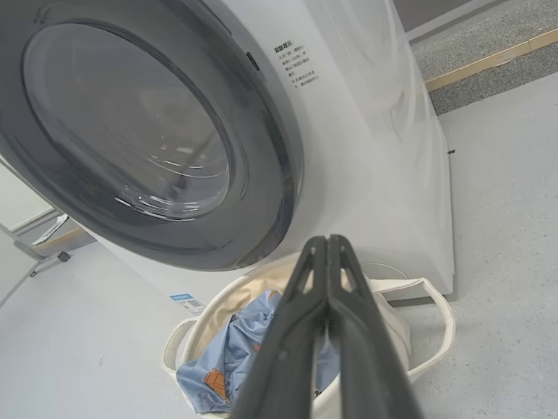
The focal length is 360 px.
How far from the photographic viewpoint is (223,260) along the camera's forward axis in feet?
1.953

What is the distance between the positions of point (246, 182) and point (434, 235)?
294mm

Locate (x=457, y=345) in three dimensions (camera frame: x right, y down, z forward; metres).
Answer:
(0.270, 0.209, 0.517)

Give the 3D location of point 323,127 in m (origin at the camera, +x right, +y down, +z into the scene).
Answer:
(0.051, -0.096, 0.405)

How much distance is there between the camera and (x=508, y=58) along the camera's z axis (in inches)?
32.88

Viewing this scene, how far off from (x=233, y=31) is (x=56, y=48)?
272 millimetres

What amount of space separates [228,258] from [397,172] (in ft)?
0.986

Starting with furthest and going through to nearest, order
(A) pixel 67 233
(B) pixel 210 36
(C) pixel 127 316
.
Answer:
(A) pixel 67 233, (C) pixel 127 316, (B) pixel 210 36

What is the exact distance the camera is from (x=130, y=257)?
30.20 inches

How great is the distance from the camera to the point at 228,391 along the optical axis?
1.465 ft

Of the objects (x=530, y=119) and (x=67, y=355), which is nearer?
(x=530, y=119)

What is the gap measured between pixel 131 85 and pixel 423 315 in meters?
0.564

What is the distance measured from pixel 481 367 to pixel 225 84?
49.8 cm

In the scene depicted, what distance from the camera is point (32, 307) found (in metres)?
1.820

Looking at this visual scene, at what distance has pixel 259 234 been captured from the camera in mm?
511

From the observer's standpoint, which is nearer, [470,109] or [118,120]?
[118,120]

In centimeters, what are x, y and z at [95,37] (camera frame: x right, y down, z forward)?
(-21.2, -19.9, 42.6)

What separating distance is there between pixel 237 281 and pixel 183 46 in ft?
1.248

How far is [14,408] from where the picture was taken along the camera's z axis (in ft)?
4.028

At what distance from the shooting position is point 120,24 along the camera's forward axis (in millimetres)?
378

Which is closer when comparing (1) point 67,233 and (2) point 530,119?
(2) point 530,119

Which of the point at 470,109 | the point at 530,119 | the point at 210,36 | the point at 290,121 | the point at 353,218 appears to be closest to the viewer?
the point at 210,36

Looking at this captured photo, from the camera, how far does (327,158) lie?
43.4 cm
